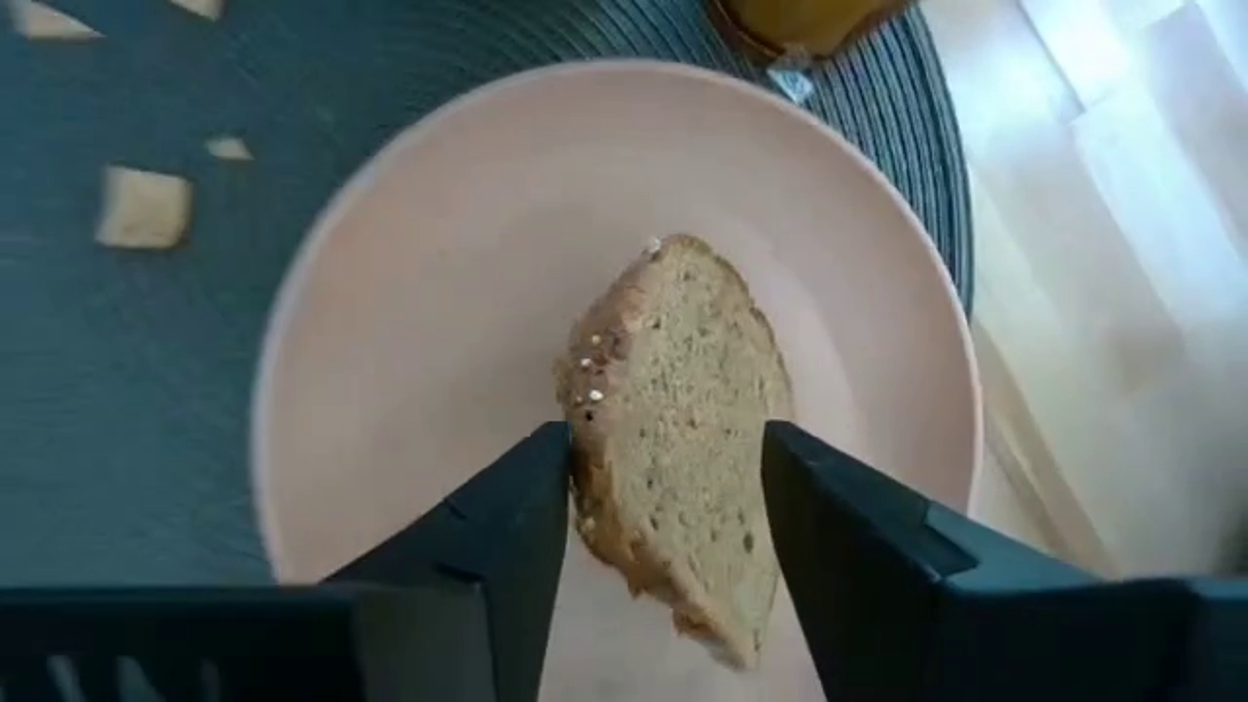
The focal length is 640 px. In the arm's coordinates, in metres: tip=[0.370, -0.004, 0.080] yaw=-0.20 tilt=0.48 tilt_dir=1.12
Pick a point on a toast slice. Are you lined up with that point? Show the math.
Toast slice: pixel (671, 439)
Going straight down, the gripper lands at: (675, 454)
Offset right in the picture ≈ 0.000 m
Offset up in the picture ≈ 0.002 m
Picture right, in the arm's axes = (cos(yaw), sin(yaw)) = (cos(-0.20), sin(-0.20)) = (0.980, -0.199)
Picture up, in the arm's axes = (-sin(yaw), cos(yaw)) = (0.199, 0.980)
Move = offset right · picture right + offset up · picture up = 0.000 · (0.980, -0.199) + 0.002 · (0.199, 0.980) = (0.000, 0.002) m
Goal = tip + move = (0.370, -0.004) + (0.000, 0.002) = (0.370, -0.002) m
Length of the move = √(0.000² + 0.002²) = 0.002 m
Lined up (within 0.02 m)? 0.002 < 0.02, so yes
